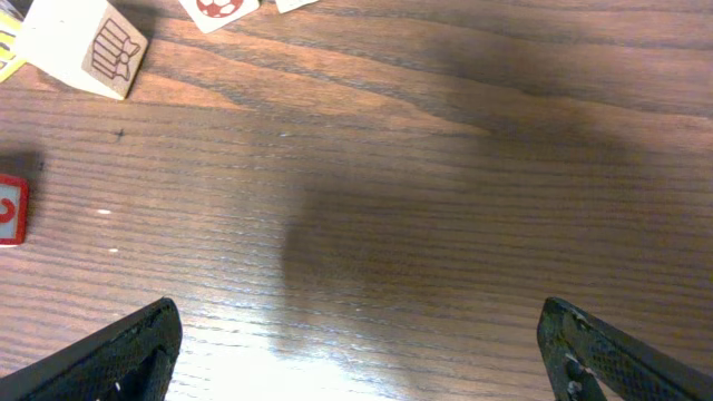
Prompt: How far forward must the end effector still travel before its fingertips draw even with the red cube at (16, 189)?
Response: ~6.7 cm

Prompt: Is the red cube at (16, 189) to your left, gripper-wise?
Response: Yes

